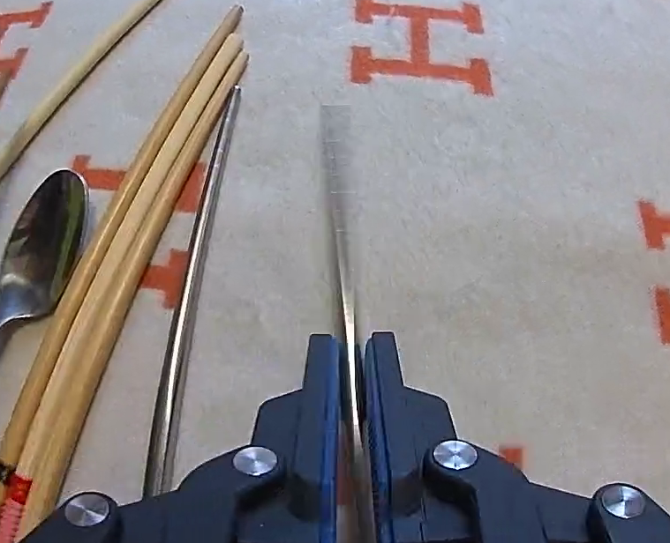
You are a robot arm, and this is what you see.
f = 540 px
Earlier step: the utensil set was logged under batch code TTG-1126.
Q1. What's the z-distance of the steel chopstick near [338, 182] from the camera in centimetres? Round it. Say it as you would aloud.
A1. Fifteen centimetres.

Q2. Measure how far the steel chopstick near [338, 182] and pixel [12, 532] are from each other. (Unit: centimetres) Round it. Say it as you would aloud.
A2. Thirteen centimetres.

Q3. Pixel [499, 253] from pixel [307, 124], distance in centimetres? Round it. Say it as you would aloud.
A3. Seven centimetres.

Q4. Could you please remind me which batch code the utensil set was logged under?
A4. TTG-1126

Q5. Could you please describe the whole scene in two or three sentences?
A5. A dark two-fingered gripper holds a thin, shiny metal utensil upright in the view, and its far end looks blurred. To the left, several wooden sticks, another slim metal stick and a metal spoon lie on a pale cloth-like surface. The surface is printed with orange-red letter-like shapes.

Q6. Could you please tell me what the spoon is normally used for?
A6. Eating, scooping or stirring food.

